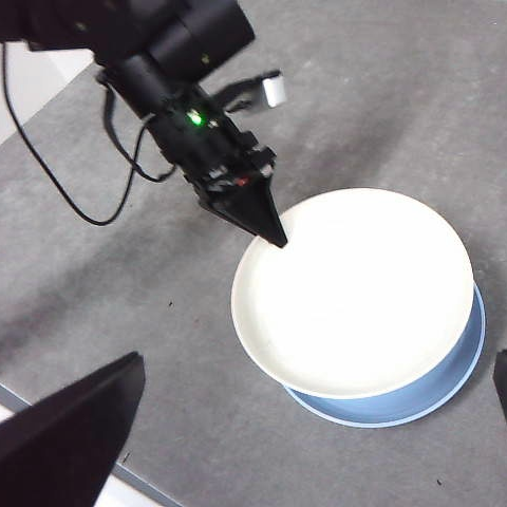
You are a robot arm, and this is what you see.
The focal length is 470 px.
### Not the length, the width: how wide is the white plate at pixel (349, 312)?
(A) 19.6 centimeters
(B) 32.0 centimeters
(A) 19.6 centimeters

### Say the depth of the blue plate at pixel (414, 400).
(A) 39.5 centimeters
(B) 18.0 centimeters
(A) 39.5 centimeters

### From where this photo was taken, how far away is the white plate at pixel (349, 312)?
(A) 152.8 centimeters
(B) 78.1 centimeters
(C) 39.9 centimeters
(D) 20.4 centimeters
(C) 39.9 centimeters

